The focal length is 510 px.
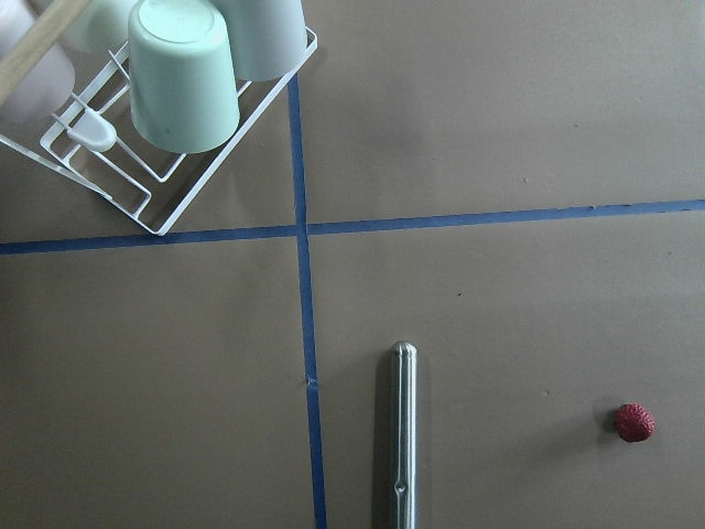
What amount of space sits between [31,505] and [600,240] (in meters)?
0.540

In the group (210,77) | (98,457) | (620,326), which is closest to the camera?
(210,77)

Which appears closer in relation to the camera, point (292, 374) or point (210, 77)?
point (210, 77)

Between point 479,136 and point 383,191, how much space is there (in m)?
0.102

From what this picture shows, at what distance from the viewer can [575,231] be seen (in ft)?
1.519

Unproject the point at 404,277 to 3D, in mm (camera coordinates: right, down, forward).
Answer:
(46, 8, 453)

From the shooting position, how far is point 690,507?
1.464 ft

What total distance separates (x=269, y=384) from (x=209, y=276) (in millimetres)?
107

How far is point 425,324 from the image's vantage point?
450 mm

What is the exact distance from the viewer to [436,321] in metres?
0.451

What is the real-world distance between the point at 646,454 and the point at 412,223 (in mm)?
289

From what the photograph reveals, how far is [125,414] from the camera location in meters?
0.432

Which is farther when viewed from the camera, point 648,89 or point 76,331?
point 648,89

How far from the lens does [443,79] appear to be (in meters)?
0.469

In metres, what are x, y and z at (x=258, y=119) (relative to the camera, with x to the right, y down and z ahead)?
(-0.085, -0.132, 0.459)

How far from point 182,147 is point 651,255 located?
41.0 cm

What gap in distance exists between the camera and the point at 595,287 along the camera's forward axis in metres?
0.459

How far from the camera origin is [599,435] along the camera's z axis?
44.8cm

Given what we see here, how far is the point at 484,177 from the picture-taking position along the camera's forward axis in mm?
463

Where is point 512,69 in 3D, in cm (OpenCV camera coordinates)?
(14.8, -18.3, 47.3)

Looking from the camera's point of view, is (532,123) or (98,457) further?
(532,123)

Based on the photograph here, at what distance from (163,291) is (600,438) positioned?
0.402m

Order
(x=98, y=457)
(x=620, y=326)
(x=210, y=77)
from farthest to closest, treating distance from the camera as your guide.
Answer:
(x=620, y=326) → (x=98, y=457) → (x=210, y=77)
